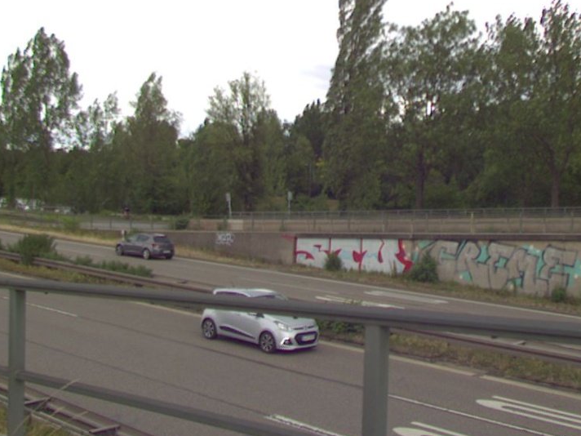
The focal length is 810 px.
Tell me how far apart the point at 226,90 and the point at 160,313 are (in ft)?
143

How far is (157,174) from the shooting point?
77103mm

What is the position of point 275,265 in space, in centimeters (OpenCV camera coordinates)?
(-85, 268, 4671)

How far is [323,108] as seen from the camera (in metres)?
61.2

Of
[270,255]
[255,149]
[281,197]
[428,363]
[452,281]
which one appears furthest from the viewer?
[281,197]

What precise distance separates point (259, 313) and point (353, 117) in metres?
39.9

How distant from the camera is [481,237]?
3748cm

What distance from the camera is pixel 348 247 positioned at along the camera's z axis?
43.2 m

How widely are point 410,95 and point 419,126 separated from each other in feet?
8.32

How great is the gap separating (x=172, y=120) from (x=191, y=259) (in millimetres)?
35045

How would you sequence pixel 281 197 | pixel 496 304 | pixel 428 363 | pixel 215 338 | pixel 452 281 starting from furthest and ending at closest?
pixel 281 197, pixel 452 281, pixel 496 304, pixel 215 338, pixel 428 363

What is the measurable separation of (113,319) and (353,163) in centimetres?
3528

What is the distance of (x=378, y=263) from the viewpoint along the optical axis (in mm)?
41815

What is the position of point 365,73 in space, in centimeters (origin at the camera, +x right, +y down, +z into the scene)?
(470, -877, 5103)

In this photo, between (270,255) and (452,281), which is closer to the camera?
(452,281)

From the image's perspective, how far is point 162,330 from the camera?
24.8 m

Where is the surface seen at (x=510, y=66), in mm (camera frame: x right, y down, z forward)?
(11339, -7588, 41647)

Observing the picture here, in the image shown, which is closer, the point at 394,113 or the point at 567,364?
the point at 567,364

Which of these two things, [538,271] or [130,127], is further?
[130,127]

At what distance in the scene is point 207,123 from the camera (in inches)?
2895

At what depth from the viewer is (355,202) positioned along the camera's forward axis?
6839 cm

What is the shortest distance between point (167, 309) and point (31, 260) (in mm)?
14775

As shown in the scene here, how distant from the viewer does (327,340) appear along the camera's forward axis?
78.4 feet
